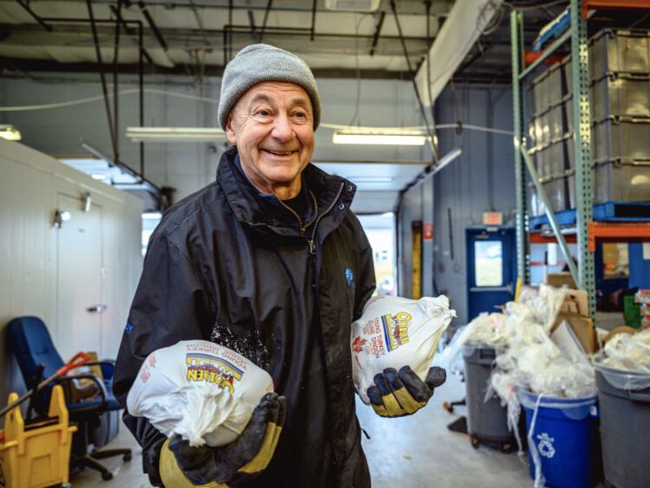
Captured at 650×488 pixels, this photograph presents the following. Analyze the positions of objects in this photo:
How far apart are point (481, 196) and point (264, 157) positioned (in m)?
8.76

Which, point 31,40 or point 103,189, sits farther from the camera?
point 31,40

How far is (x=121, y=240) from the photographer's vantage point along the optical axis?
5553mm

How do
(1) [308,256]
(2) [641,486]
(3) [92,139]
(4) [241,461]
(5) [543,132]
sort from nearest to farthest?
(4) [241,461], (1) [308,256], (2) [641,486], (5) [543,132], (3) [92,139]

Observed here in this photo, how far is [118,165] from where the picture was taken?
5990 millimetres

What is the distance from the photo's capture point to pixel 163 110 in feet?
27.8

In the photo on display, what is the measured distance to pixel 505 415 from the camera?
10.7 feet

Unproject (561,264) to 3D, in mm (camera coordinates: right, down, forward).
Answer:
(4601, 396, 8517)

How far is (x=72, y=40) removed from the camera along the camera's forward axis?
6.88 metres

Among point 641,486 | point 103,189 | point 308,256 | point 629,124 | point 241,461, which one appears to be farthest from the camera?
point 103,189

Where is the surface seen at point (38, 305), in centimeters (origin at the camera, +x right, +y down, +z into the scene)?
(-240, 51, 365)

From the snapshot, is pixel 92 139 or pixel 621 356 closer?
pixel 621 356

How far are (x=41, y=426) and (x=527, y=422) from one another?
308cm

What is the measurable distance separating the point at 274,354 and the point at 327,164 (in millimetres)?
6636

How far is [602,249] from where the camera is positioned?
6.38 m

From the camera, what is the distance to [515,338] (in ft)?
10.3

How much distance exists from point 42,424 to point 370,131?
450 centimetres

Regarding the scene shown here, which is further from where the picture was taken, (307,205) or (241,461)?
(307,205)

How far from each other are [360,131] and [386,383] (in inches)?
191

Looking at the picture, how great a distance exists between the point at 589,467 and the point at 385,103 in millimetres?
7093

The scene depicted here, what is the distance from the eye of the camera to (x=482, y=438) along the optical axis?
3.37 metres

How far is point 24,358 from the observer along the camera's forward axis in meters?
3.13

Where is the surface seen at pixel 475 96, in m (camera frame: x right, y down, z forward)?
(3.18, -3.11, 9.23)
